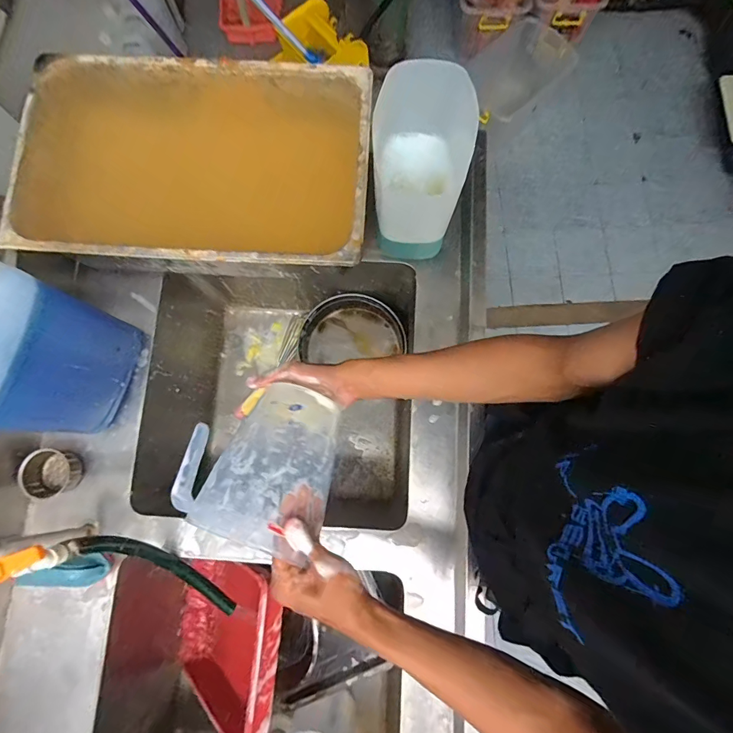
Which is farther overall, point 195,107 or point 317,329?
point 317,329

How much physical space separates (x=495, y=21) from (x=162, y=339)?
1.673 m

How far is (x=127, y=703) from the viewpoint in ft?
2.244

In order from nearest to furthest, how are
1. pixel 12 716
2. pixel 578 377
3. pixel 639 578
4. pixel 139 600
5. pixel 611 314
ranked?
pixel 639 578 → pixel 578 377 → pixel 12 716 → pixel 139 600 → pixel 611 314

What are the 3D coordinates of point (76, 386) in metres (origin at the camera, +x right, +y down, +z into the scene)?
(-0.405, 0.028, 0.551)

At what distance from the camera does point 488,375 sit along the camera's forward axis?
0.444 meters

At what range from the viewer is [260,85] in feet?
2.041

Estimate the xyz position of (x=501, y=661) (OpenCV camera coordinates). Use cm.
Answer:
(13.5, 29.5, 39.5)

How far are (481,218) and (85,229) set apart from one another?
2.207 feet

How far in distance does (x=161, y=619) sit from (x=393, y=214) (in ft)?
3.058

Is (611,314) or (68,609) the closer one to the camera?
(68,609)

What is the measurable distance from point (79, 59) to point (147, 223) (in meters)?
0.246

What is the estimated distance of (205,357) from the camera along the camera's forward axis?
911 mm

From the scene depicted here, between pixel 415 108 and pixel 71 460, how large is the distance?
747 millimetres

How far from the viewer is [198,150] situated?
668mm

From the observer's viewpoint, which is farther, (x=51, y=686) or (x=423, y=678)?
(x=51, y=686)

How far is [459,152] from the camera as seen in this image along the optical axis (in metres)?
0.634

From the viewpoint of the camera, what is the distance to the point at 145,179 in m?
0.673

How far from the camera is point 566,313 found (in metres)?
1.465

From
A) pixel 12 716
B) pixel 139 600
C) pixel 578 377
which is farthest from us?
pixel 139 600

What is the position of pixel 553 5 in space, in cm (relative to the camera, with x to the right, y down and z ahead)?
(67.8, -130.7, 143.0)

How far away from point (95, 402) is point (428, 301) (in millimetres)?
543

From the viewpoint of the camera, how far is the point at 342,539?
616 millimetres
